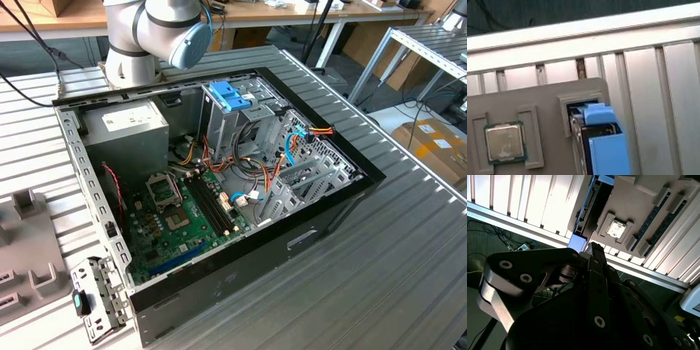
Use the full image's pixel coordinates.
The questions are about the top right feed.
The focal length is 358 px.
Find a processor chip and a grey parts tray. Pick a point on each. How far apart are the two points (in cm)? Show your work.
Processor chip: pixel (503, 142), depth ≈ 33.2 cm
Grey parts tray: pixel (549, 101), depth ≈ 34.7 cm
Difference across the image ≈ 5.6 cm
Depth difference = 34.7 − 33.2 = 1.5 cm
Distance = √(difference across the image² + depth difference²) = √(5.6² + 1.5²) = 5.8 cm
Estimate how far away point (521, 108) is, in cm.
33.4
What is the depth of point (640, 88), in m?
0.36
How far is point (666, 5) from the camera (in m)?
1.19
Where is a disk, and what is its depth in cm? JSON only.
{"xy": [607, 155], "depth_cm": 19.4}
